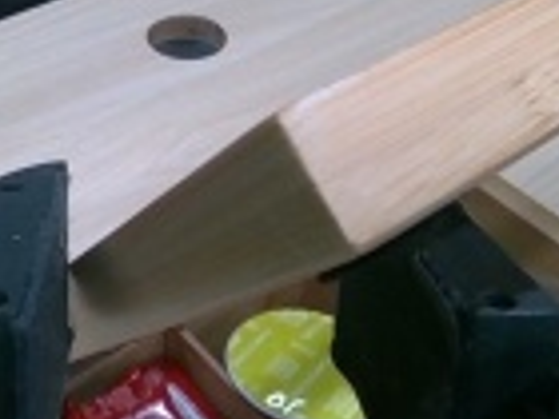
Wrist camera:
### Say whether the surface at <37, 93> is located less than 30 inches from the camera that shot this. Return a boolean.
True

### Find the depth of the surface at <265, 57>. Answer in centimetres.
~53.3 centimetres

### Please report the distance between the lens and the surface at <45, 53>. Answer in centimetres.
~51.3 centimetres

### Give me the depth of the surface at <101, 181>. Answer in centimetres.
~43.9 centimetres

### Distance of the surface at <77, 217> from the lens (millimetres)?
~420 millimetres

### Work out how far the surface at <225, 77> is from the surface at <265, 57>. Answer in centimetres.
~3.3 centimetres

